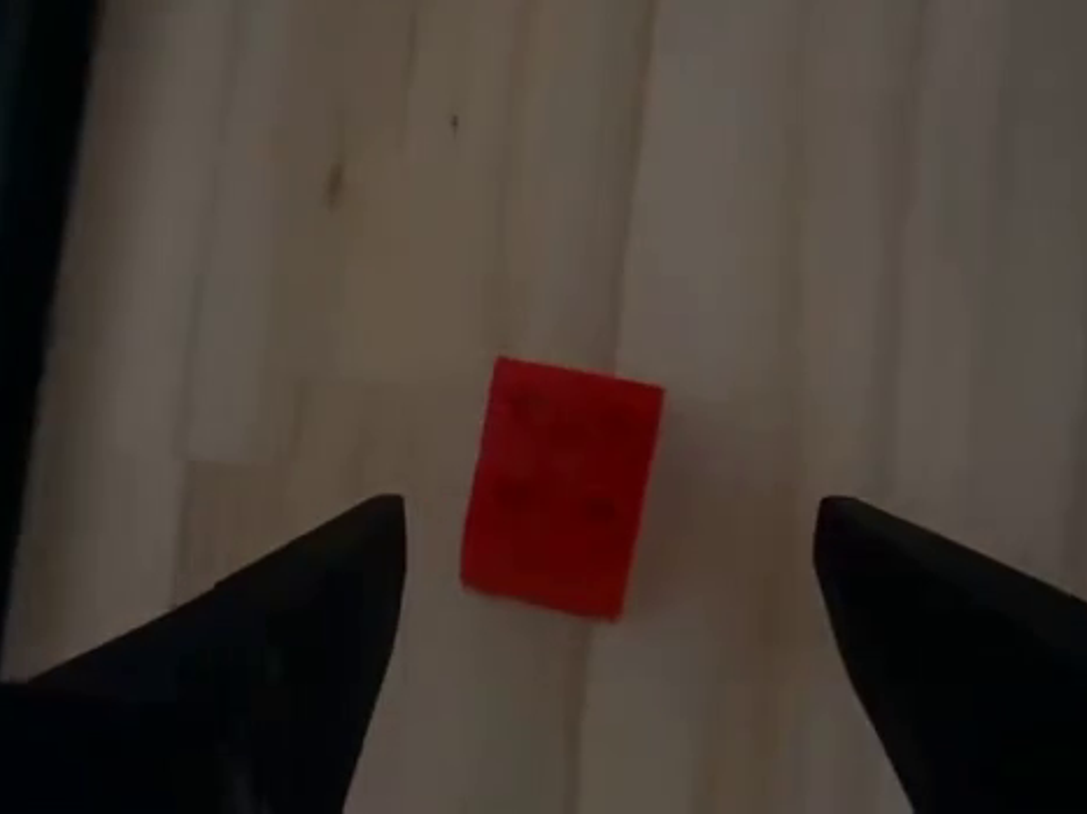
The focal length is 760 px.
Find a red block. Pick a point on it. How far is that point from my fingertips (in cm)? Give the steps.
Where the fingertips would meet: at (624, 533), depth: about 11.0 cm
Red block: at (562, 487), depth: about 13.6 cm
Forward = object depth - fingertip depth = 13.6 - 11.0 = 2.6 cm
Right of the fingertips: about -0.9 cm
Down from the fingertips: about -0.4 cm
Straight-line distance = sqrt(forward^2 + right^2 + down^2) = sqrt(2.6^2 + (-0.9)^2 + (-0.4)^2) = 2.8 cm
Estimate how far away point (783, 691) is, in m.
0.147
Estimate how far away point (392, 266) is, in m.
0.162
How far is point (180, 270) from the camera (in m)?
0.167
